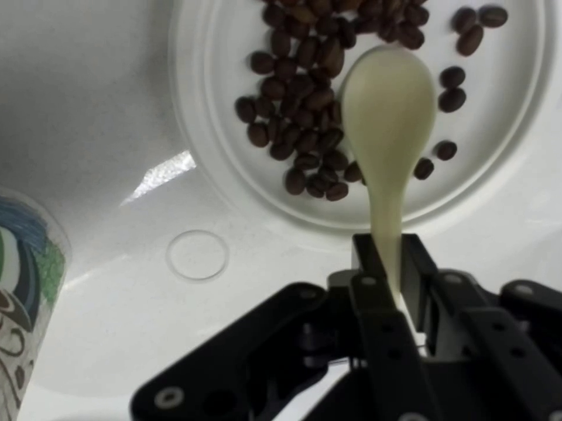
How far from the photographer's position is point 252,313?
0.371ft

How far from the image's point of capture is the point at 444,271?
131 millimetres

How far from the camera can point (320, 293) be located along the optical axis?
0.394 ft

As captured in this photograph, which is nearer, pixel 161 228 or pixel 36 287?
pixel 36 287

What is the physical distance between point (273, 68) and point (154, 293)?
12.2cm

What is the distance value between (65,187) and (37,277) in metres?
0.039

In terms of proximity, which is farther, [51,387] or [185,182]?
[51,387]

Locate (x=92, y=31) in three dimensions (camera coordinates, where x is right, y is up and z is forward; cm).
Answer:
(-6.5, 6.2, 15.4)

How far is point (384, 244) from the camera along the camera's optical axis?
164 millimetres

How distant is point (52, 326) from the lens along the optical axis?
218 millimetres

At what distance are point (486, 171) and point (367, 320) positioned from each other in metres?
0.129

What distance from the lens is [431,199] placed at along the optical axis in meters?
0.200

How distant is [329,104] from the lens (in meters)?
0.171

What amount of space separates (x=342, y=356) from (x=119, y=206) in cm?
11.7

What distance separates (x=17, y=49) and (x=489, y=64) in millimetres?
176

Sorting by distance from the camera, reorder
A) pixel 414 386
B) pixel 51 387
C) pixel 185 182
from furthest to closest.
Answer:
pixel 51 387 → pixel 185 182 → pixel 414 386

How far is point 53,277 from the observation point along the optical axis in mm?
177

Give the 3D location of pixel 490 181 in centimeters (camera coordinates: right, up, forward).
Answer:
(9.8, 1.4, 19.5)

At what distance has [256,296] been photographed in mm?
220

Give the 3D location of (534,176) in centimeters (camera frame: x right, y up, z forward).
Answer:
(12.2, 1.6, 20.0)

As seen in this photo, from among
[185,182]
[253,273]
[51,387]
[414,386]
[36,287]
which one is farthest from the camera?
[51,387]

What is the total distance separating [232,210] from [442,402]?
0.428 feet
